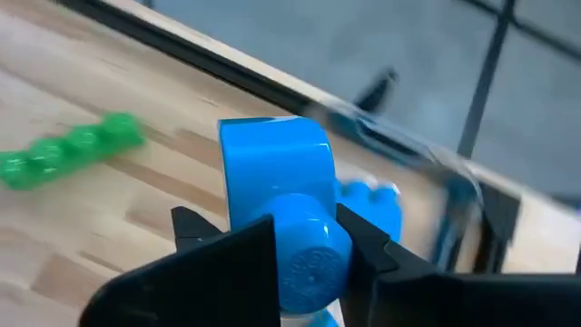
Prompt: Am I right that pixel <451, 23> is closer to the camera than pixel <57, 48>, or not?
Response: no

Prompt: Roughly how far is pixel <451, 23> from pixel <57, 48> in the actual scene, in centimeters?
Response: 172.8 centimeters

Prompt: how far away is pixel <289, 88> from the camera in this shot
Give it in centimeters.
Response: 34.6 centimeters

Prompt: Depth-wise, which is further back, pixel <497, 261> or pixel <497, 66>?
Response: pixel <497, 66>

